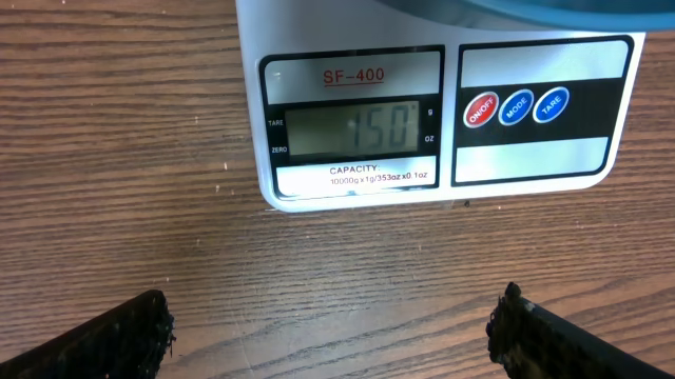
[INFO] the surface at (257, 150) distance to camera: 0.135 m
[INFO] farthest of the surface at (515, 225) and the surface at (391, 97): The surface at (515, 225)
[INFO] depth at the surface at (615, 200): 0.168 m
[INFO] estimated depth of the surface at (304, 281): 0.167 m
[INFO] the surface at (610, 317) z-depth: 0.184 m
